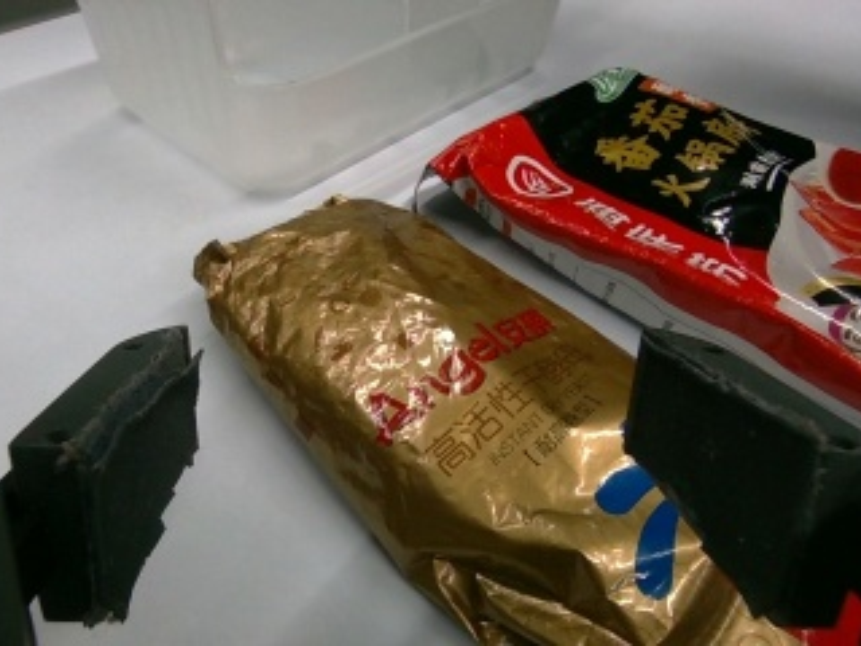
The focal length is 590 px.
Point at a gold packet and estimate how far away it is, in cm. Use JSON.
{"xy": [450, 391], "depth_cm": 14.6}
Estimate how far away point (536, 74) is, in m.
0.34
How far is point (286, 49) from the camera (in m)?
0.34
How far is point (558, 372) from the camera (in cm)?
15.2
